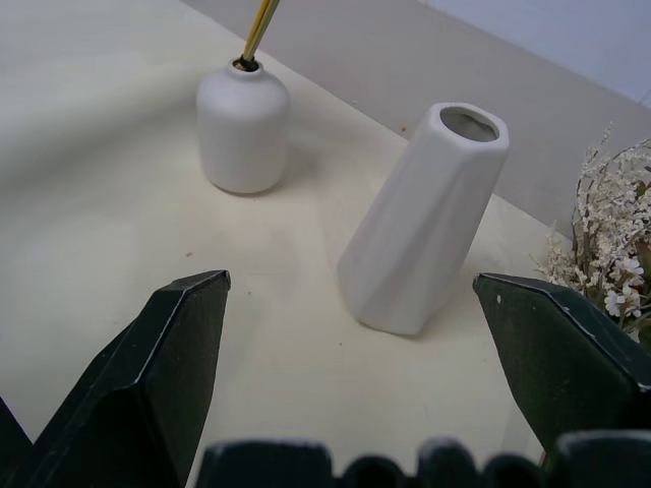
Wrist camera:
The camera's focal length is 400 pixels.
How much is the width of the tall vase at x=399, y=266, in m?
~0.060 m

